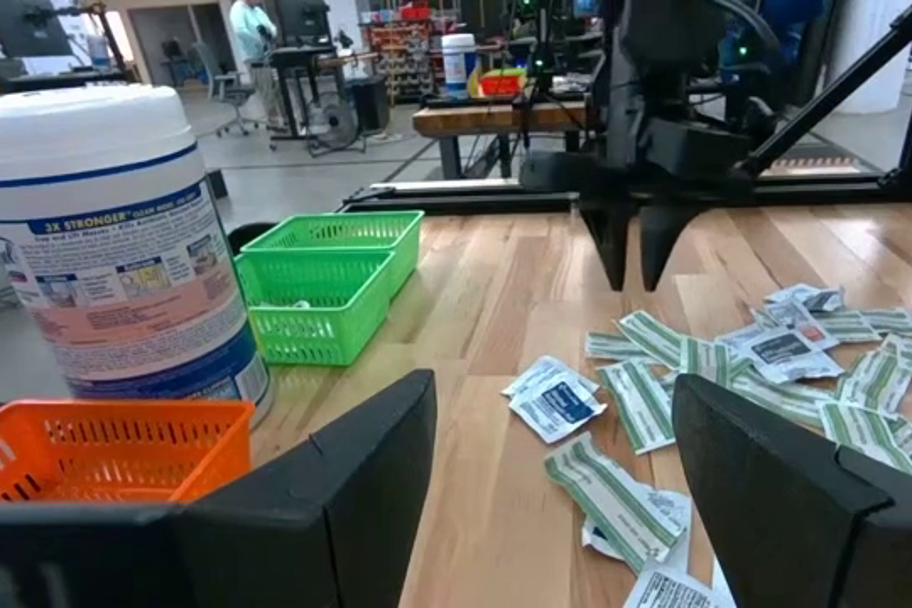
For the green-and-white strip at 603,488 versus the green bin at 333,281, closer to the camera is the green-and-white strip.
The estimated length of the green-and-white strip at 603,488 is 3.4 in.
